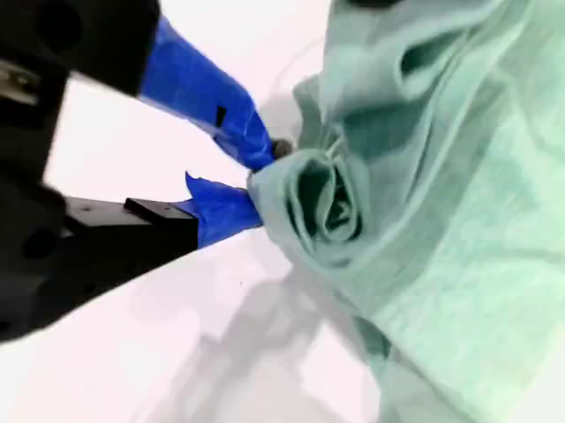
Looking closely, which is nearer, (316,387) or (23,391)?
(316,387)

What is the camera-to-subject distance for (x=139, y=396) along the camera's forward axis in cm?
22.0

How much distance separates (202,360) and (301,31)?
0.23m

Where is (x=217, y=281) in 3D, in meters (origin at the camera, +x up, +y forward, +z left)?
(-0.050, 0.220, 0.049)

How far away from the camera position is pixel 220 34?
0.30 m

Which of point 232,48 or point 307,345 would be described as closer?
point 307,345

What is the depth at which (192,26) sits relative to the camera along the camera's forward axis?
322 millimetres

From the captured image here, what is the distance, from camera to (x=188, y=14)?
331 millimetres

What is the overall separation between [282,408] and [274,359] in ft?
0.07

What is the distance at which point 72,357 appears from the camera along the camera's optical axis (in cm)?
25.8

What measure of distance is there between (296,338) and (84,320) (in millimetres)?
168

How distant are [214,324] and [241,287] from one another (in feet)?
0.09

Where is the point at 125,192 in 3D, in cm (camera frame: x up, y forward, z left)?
(1.0, 29.3, 13.4)

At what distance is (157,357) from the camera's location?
0.731ft

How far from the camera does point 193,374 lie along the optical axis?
206mm

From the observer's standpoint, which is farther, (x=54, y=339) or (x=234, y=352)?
(x=54, y=339)

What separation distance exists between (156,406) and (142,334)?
45mm

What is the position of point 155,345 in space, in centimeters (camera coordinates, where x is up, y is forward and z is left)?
(-9.2, 22.6, 8.6)

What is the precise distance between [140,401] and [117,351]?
3.9 centimetres

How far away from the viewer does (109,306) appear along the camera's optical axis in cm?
25.8

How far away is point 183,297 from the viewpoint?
0.750 ft
